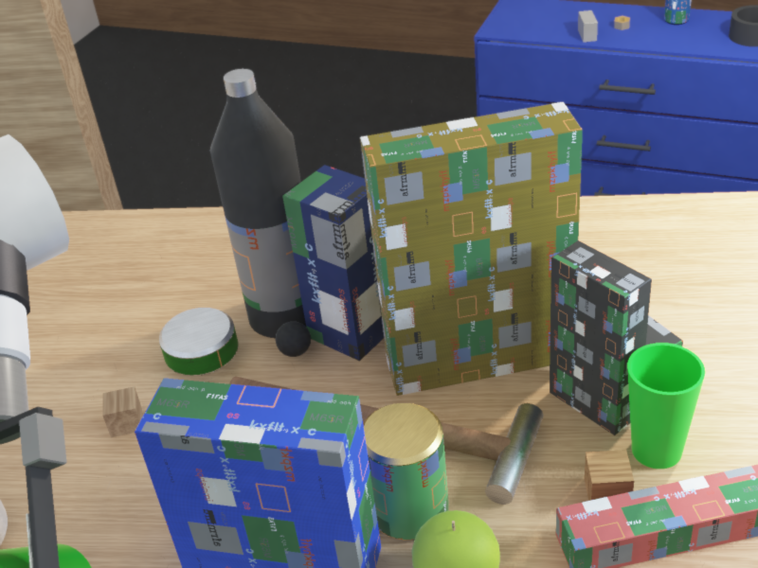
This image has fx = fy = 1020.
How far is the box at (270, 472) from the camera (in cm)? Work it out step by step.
Real span ≈ 18.0 cm
Opposite edges: (149, 472), (369, 472)
Apparent span = 369 - 149 = 220 px
Depth = focal length · real span / apparent span = 1020 · 18.0 / 220 = 83.5 cm
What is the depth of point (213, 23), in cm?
402.9
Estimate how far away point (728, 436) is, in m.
0.99
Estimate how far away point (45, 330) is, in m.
1.22
